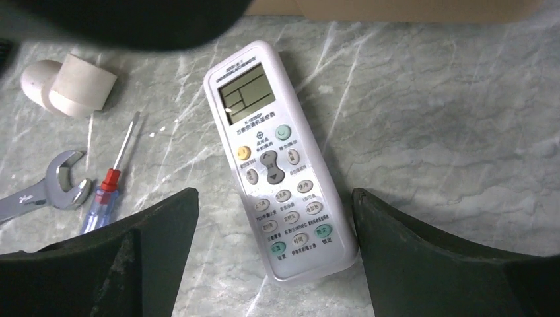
estimated depth of the silver open-ended wrench at (40, 191) = 9 in
the stubby white cylindrical fitting at (72, 86) depth estimate = 8 in
distance camera to the surface at (280, 176) = 6 in
depth order the surface at (256, 28) vs the surface at (445, 45) - farther = the surface at (256, 28)
